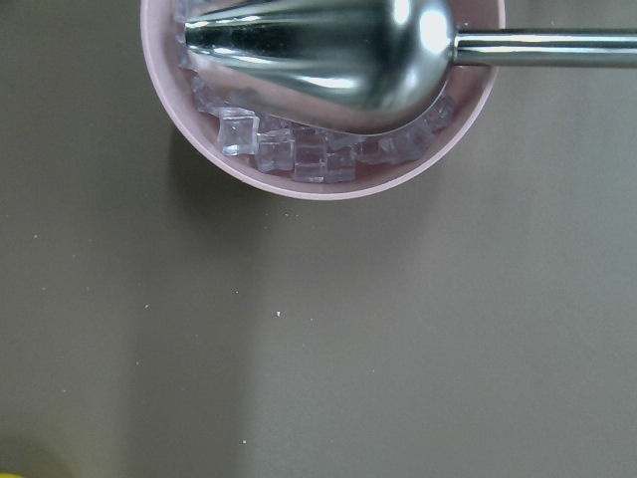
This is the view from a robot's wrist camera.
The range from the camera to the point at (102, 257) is 34 cm.
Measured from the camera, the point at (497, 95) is 35 cm away.
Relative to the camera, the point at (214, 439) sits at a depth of 35 cm.
